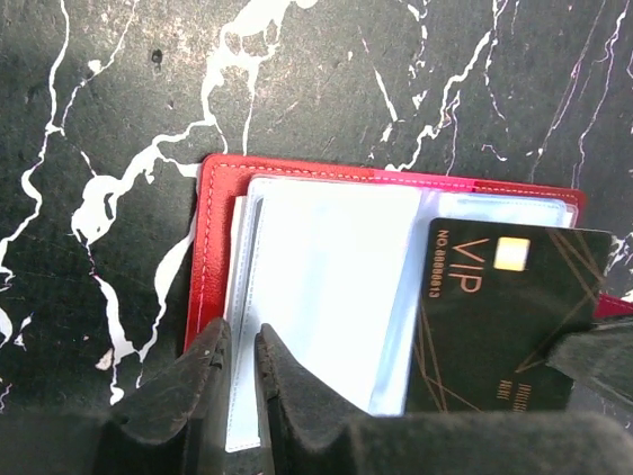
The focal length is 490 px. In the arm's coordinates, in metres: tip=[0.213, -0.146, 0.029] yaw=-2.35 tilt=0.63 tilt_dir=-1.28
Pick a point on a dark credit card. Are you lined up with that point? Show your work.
Dark credit card: at (514, 276)
Going straight down, the gripper lands at: (228, 317)
Offset right in the image ≈ 0.087 m
Offset up in the image ≈ 0.014 m
Image right, in the arm's axes = (cos(yaw), sin(yaw)) = (cos(-2.35), sin(-2.35)) = (-0.703, -0.711)
Image up, in the arm's axes = (-sin(yaw), cos(yaw)) = (0.711, -0.703)
Move = offset right × image right + offset up × image up = 0.087 × (-0.703, -0.711) + 0.014 × (0.711, -0.703) = (-0.051, -0.072) m
Target = tip + move = (0.213, -0.146) + (-0.051, -0.072) = (0.162, -0.218) m
Distance to move = √((-0.051)² + (-0.072)²) = 0.088 m
Lined up (within 0.02 m)? 0.088 ≥ 0.02, so no
